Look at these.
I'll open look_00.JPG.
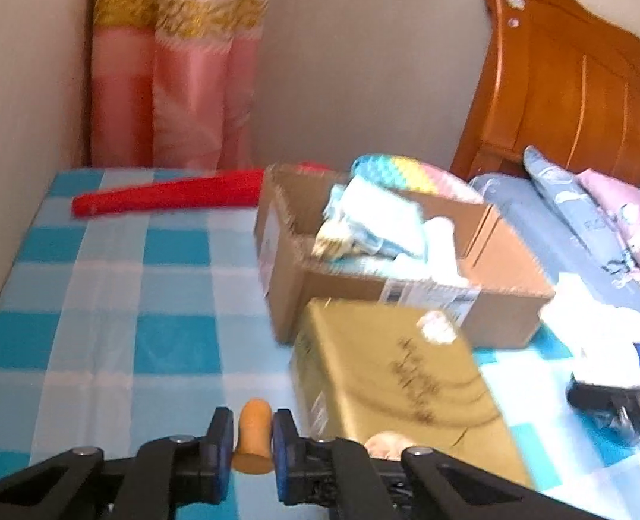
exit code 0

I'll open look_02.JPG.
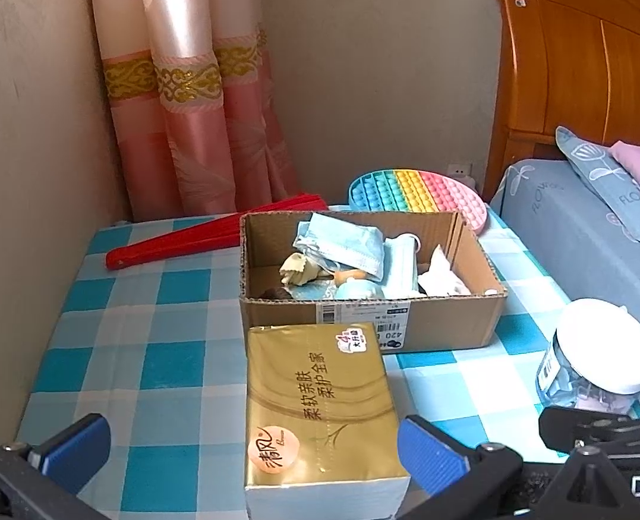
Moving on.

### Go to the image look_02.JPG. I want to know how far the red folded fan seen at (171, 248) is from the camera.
The picture puts the red folded fan seen at (171, 248) at a depth of 502 mm.

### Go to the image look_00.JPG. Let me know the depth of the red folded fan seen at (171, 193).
The distance from the camera to the red folded fan seen at (171, 193) comes out to 410 mm.

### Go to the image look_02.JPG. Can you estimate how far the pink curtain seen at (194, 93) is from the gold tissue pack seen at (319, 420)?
Going straight from the gold tissue pack seen at (319, 420) to the pink curtain seen at (194, 93) covers 461 mm.

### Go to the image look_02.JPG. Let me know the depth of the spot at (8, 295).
The picture puts the spot at (8, 295) at a depth of 316 mm.

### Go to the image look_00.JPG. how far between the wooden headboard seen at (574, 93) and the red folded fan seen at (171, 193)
The red folded fan seen at (171, 193) lies at a distance from the wooden headboard seen at (574, 93) of about 1281 mm.

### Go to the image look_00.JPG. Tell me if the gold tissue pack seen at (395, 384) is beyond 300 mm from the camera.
no

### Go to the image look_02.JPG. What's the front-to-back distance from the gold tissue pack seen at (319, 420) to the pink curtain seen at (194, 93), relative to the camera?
Relative to the camera, the pink curtain seen at (194, 93) is deeper than the gold tissue pack seen at (319, 420) by 290 mm.

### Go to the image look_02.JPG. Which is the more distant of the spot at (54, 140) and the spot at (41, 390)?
Out of the spot at (54, 140) and the spot at (41, 390), the one further from the camera is the spot at (54, 140).

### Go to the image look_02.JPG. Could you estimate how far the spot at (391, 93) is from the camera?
The distance from the camera to the spot at (391, 93) comes out to 1215 mm.

